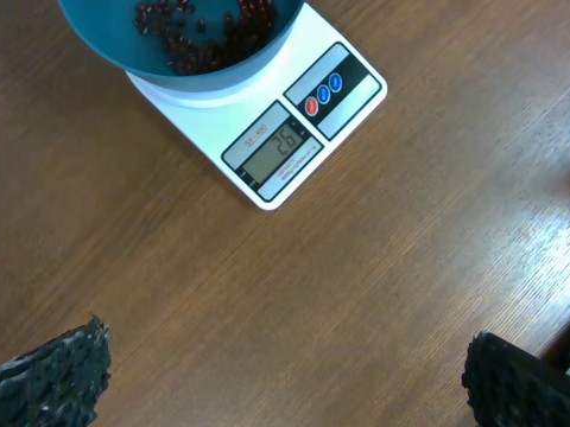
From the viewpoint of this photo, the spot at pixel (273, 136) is 0.318 m away.
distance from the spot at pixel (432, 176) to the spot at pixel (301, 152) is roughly 0.118 m
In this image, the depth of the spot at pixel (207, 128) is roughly 0.315 m.
